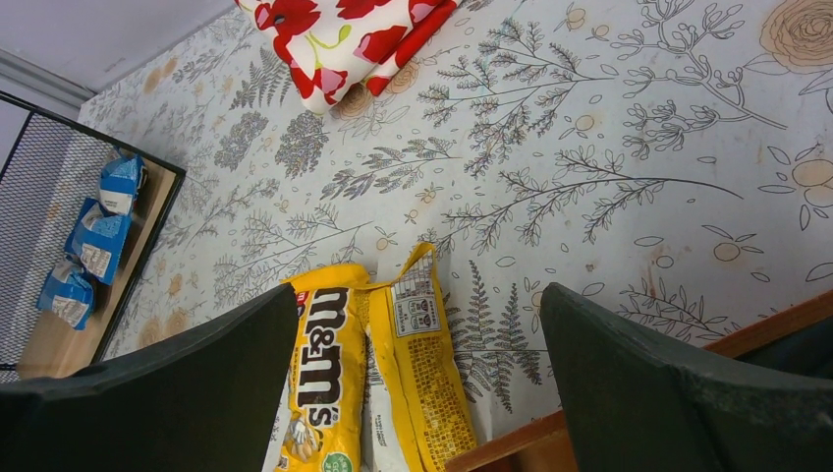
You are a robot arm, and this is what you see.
Report fingertip-to-yellow bag seen at (319, 449) range. Report lengths in m. Answer: 0.128 m.
distance from fingertips to the blue bag seen at (65, 299)? Report lengths in m. Answer: 0.430 m.
